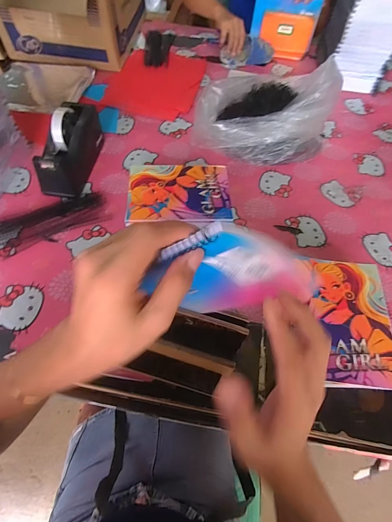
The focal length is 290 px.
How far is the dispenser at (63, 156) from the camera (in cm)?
61.2
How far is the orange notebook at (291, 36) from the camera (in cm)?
95.2
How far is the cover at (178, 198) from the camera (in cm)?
56.9
